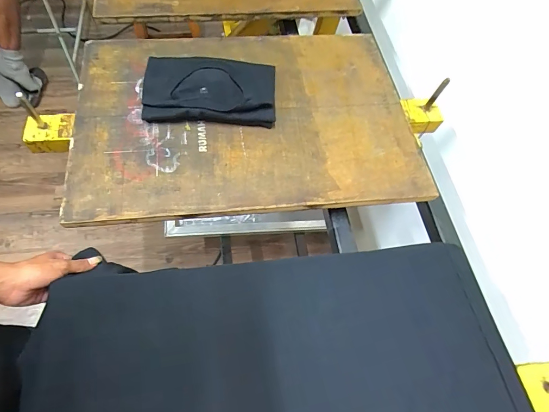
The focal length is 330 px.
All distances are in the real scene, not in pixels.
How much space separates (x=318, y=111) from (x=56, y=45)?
166.2 cm

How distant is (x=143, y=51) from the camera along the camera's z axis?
2.146ft

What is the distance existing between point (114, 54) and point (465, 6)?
1052mm

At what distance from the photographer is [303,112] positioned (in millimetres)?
631

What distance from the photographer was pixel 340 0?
83.3 cm

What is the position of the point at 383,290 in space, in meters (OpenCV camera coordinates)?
(0.153, 0.121, 0.496)

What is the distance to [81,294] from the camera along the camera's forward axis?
1.413ft

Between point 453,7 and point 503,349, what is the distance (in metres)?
1.032

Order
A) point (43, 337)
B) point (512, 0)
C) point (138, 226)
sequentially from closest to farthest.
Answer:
point (43, 337), point (512, 0), point (138, 226)

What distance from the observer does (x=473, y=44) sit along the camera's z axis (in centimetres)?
108.2

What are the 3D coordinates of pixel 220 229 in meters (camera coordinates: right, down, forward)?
(-0.199, 0.085, 1.186)

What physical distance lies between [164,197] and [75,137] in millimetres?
194

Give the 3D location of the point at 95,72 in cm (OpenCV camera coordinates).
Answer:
(-34.4, -25.6, 60.5)

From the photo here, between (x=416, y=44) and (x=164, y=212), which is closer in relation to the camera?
(x=164, y=212)

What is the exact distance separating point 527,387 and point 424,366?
0.140 m

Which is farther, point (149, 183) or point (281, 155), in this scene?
point (281, 155)

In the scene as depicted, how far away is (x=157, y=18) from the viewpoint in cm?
71.1

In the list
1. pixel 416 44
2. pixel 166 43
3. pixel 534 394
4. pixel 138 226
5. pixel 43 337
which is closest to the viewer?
pixel 43 337

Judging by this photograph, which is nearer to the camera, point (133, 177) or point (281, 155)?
point (133, 177)

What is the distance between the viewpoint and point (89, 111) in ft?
1.874

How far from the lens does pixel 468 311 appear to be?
510 millimetres

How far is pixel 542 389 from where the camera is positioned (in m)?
0.490

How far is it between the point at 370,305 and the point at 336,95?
0.393 metres
